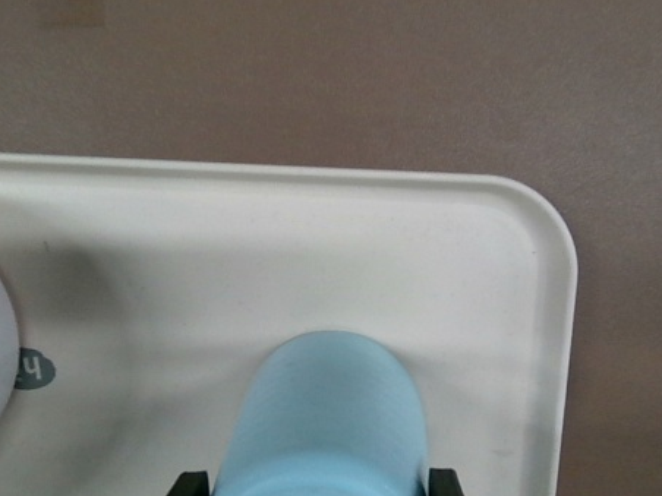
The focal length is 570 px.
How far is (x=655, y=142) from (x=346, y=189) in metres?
0.112

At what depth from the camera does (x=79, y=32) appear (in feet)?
0.670

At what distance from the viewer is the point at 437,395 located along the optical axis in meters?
0.207

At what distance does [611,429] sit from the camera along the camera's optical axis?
0.680 ft

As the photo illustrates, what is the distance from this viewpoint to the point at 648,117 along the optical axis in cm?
19.9

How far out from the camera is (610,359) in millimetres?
205

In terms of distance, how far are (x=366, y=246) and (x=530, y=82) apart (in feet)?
0.268

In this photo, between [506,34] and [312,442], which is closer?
[312,442]

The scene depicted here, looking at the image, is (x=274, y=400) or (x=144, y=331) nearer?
(x=274, y=400)

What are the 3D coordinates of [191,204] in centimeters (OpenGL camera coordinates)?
(-5.0, 1.5, -20.5)

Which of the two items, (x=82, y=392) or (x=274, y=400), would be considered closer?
(x=274, y=400)

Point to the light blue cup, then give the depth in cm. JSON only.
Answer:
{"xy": [315, 487], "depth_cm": 12.4}

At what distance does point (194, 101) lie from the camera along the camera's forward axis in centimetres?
20.4

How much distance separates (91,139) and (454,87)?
13.0 cm

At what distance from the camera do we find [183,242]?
206 mm

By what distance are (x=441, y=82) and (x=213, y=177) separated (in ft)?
0.286

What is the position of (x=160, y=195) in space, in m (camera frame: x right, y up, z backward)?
(-0.060, 0.018, -0.205)

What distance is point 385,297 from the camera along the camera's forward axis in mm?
205
